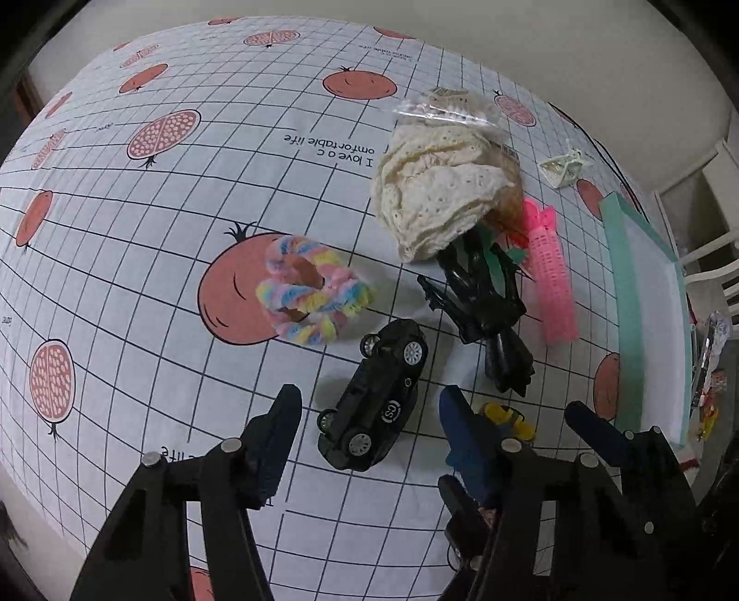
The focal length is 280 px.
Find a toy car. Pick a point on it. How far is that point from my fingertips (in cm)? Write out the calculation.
Where the fingertips would meet: at (368, 392), depth: about 13.1 cm
Toy car: at (373, 409), depth: about 11.0 cm
Forward = object depth - fingertip depth = 11.0 - 13.1 = -2.1 cm
Right of the fingertips: about 0.2 cm
Down from the fingertips: about 0.2 cm
Total distance = sqrt(forward^2 + right^2 + down^2) = sqrt((-2.1)^2 + 0.2^2 + 0.2^2) = 2.1 cm
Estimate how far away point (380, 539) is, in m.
0.124
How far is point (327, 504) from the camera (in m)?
0.125
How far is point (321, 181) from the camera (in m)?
0.165
